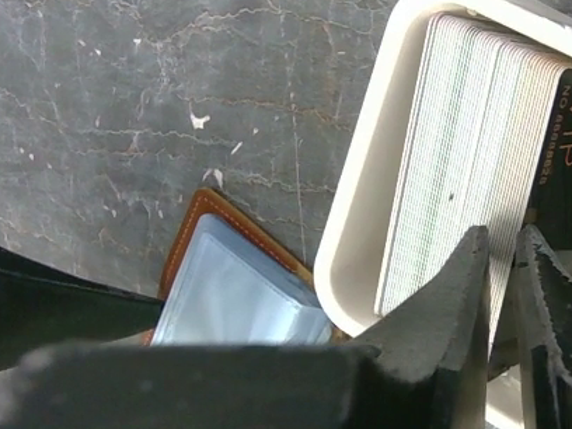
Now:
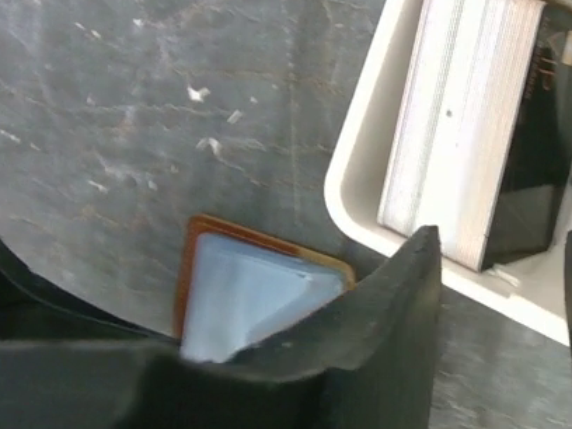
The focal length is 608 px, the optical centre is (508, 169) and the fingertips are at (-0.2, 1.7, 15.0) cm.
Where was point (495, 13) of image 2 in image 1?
[507, 75]
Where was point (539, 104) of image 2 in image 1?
[562, 182]
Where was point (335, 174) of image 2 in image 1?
[323, 255]
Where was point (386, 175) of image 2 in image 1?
[383, 254]
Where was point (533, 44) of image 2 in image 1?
[550, 115]
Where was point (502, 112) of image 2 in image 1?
[515, 198]
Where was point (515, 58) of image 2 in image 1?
[529, 129]
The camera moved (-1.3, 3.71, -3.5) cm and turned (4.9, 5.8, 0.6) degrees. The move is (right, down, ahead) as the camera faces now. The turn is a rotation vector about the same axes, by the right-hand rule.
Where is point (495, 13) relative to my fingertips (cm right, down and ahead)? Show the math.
Same point in image 1: (507, 75)
Lens distortion: small
With the camera's turn undone = (507, 75) rotated by (-4.9, -5.8, -0.6) degrees = (445, 128)
Shift in y = 128 - 13 = 115 px
Pixels from centre = 128 - 169 = -41 px
Depth = (focal length * move down - pixels from centre * move ahead) / shift = (608 * 3.71 - (-41) * (-3.5)) / 115 = (2255.68 - 143.5) / 115 = 2112.18 / 115 = 18.4 cm
Right of the camera = (x - centre x) * depth / focal length = (495 - 508) * 18.4 / 608 = -0.4 cm
Down from the camera = (y - centre y) * depth / focal length = (13 - 169) * 18.4 / 608 = -4.7 cm
Offset = (right, down, depth) - fingertips = (-0.4, -4.7, 18.4) - (-0.2, 1.7, 15.0) = (-0.2, -6.4, 3.4) cm
Is that point where the fingertips would close? no
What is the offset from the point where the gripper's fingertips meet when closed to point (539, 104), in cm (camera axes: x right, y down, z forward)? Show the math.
Same point in image 1: (562, 182)
Lens distortion: small
With the camera's turn undone = (562, 182) rotated by (-4.9, -5.8, -0.6) degrees = (501, 234)
Shift in y = 234 - 104 = 130 px
Pixels from centre = 234 - 169 = 65 px
Depth = (focal length * move down - pixels from centre * move ahead) / shift = (608 * 3.71 - 65 * (-3.5)) / 130 = (2255.68 - (-227.5)) / 130 = 2483.18 / 130 = 19.1 cm
Right of the camera = (x - centre x) * depth / focal length = (539 - 508) * 19.1 / 608 = 1.0 cm
Down from the camera = (y - centre y) * depth / focal length = (104 - 169) * 19.1 / 608 = -2.0 cm
Offset = (right, down, depth) - fingertips = (1.0, -2.0, 19.1) - (-0.2, 1.7, 15.0) = (1.2, -3.7, 4.1) cm
Is that point where the fingertips would close? no
